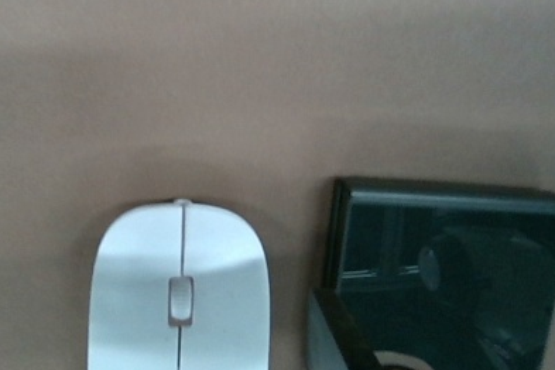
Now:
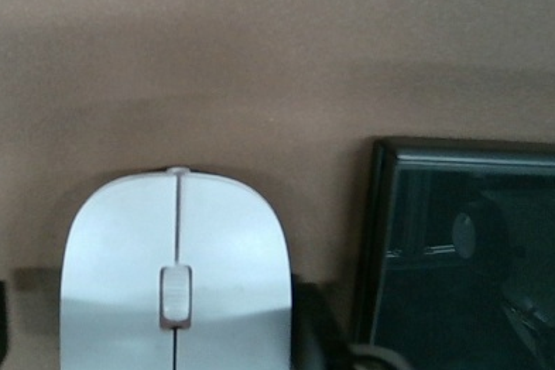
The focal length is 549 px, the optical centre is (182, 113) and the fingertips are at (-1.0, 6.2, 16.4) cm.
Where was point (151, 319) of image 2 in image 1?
[161, 318]
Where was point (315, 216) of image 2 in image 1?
[289, 240]
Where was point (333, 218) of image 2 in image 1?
[300, 242]
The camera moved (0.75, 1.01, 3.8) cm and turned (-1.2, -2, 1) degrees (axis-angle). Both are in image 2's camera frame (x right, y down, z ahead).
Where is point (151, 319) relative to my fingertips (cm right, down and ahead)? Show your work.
Same point in image 1: (161, 318)
Lens distortion: small
Without the rotation = (161, 318) rotated by (1.2, 2, -1) degrees = (184, 305)
Shift in x = 184 - 151 = 33 px
Pixels from centre = 184 - 182 = 2 px
Depth = (focal length * move right - pixels from centre * move ahead) / shift = (549 * 0.75 - 2 * 3.8) / 33 = (411.75 - 7.6) / 33 = 404.15 / 33 = 12.2 cm
Right of the camera = (x - centre x) * depth / focal length = (151 - 182) * 12.2 / 549 = -0.7 cm
Down from the camera = (y - centre y) * depth / focal length = (319 - 113) * 12.2 / 549 = 4.6 cm
Offset = (right, down, depth) - fingertips = (-0.7, 4.6, 12.2) - (-1.0, 6.2, 16.4) = (0.3, -1.6, -4.2) cm
Between the fingers? no
